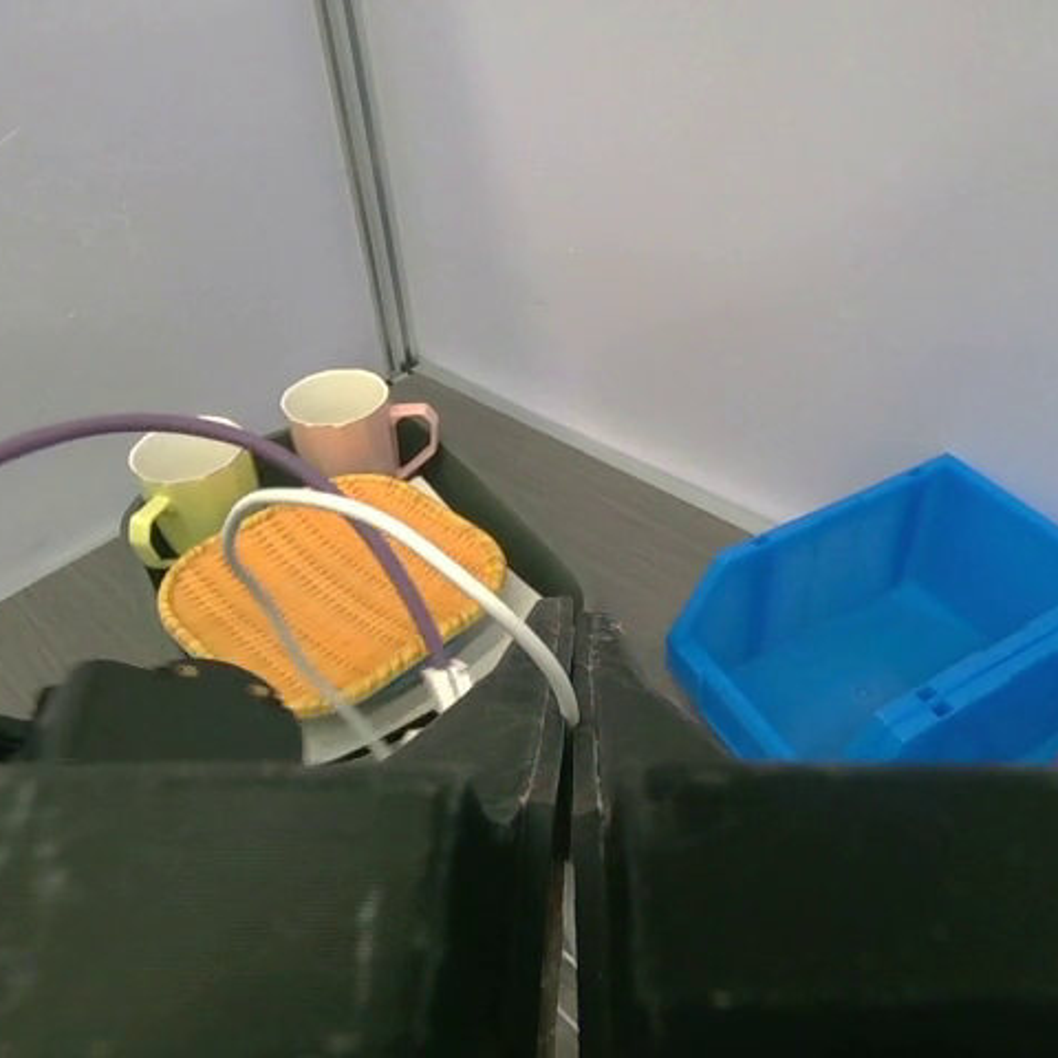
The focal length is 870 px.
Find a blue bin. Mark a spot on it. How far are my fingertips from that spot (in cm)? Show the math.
Where the fingertips would meet: at (571, 632), depth ≈ 14.9 cm
Blue bin: at (836, 622), depth ≈ 62.9 cm
Ahead = object depth - fingertip depth = 62.9 - 14.9 = 48.0 cm
Right of the fingertips ≈ 18.4 cm
Down from the fingertips ≈ 5.1 cm
Straight-line distance = √(ahead² + right² + down²) = √(48.0² + 18.4² + 5.1²) = 51.7 cm
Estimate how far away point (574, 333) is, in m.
0.788
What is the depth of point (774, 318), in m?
0.639
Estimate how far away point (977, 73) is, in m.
0.471
